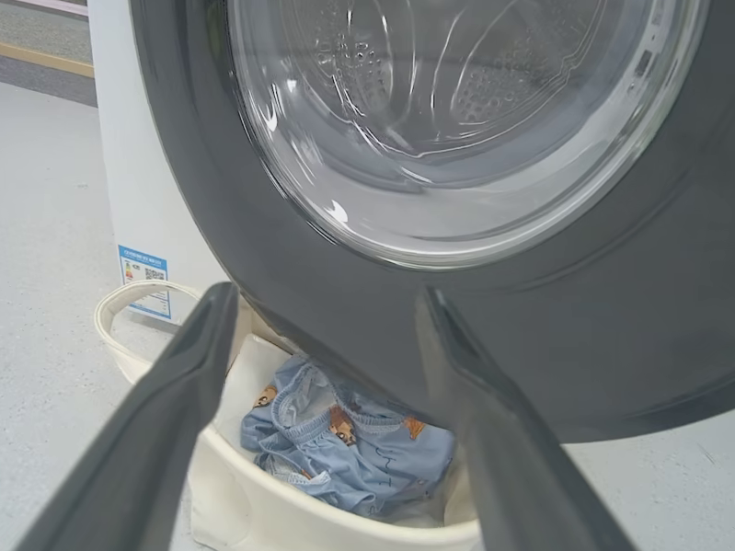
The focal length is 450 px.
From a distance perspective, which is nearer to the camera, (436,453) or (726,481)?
(436,453)

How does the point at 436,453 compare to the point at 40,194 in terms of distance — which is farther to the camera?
the point at 40,194

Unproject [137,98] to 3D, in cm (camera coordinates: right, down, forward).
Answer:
(-22.7, -17.4, 42.6)

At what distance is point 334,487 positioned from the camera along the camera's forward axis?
0.36 m

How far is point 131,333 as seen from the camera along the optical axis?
655 mm

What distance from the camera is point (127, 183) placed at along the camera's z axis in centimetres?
49.6

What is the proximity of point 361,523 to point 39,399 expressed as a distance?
466 mm

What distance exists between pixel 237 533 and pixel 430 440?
191mm

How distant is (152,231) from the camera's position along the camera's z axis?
0.53m

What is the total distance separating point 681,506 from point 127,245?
80.6cm

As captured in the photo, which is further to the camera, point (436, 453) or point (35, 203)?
point (35, 203)

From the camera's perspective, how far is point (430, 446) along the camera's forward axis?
42.0 cm

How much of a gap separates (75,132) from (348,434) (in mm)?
1069

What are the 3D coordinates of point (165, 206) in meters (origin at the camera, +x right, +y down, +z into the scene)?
(-0.231, -0.077, 0.504)

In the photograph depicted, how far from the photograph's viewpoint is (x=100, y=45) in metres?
0.40

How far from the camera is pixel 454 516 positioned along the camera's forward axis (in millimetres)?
404

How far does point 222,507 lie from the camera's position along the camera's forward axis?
15.45 inches

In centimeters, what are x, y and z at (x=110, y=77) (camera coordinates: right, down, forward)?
(-25.2, -19.4, 41.8)

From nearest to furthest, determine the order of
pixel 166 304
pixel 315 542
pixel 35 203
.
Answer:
1. pixel 315 542
2. pixel 166 304
3. pixel 35 203

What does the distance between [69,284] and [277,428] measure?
506 mm

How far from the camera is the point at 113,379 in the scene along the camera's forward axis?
584 millimetres

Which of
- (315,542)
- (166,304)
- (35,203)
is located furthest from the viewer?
(35,203)

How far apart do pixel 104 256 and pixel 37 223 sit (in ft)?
0.53
